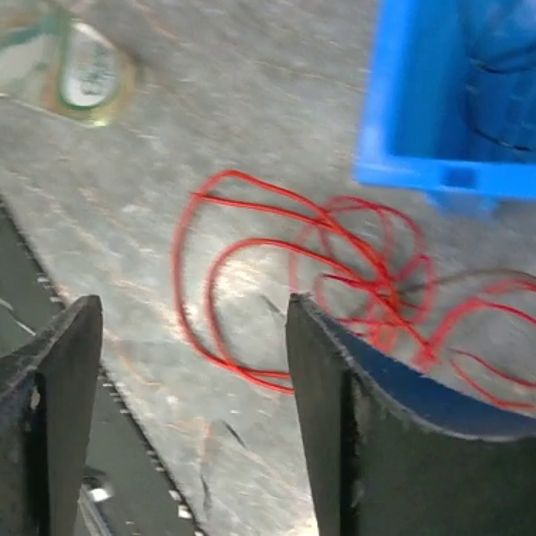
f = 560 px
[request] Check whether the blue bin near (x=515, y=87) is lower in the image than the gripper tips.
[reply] No.
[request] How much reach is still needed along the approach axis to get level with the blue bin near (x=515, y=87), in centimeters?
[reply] Approx. 15.0 cm.
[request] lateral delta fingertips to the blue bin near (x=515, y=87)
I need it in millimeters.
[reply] Right: 160 mm.
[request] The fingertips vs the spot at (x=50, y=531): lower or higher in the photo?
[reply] Higher.
